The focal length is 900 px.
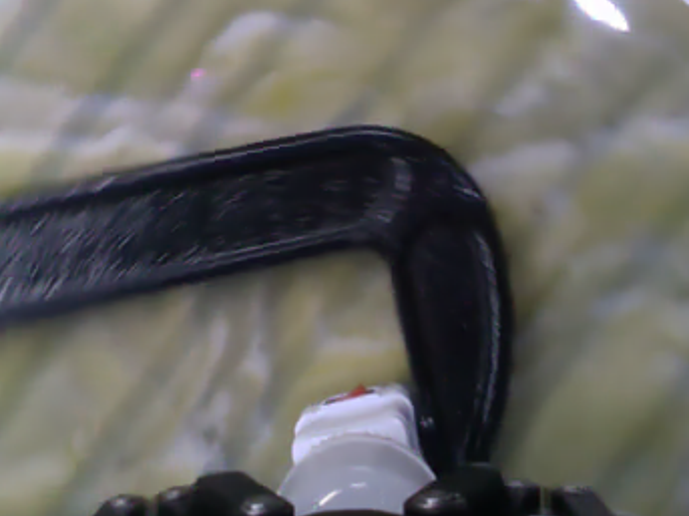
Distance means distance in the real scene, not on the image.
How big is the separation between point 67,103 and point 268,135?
0.254ft

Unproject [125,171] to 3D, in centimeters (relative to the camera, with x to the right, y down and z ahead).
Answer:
(-8.0, -3.2, 33.3)

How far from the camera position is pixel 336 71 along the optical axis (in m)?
0.337

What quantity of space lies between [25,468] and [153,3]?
182 millimetres

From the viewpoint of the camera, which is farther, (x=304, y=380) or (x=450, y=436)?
(x=304, y=380)

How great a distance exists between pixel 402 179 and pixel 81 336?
135 mm

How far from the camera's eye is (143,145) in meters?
0.343

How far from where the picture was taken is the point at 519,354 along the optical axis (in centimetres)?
33.5

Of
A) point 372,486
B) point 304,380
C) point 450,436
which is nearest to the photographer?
point 372,486

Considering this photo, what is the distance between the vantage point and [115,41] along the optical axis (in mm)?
342

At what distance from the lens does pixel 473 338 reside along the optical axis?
320 mm

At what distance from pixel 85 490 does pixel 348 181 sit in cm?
15.3

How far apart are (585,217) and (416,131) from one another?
7.0 centimetres

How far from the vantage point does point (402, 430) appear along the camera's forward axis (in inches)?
11.75

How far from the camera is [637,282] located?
0.331 metres

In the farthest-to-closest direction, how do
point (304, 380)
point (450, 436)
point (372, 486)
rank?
point (304, 380), point (450, 436), point (372, 486)

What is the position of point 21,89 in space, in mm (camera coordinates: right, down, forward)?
(-122, -64, 345)

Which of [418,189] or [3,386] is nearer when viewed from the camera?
[418,189]

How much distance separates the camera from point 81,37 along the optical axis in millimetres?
343

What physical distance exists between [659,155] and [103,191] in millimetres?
204

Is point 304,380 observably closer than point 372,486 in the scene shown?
No

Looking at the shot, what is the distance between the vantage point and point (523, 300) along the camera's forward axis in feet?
1.097

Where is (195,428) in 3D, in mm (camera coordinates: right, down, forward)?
(-56, 64, 345)
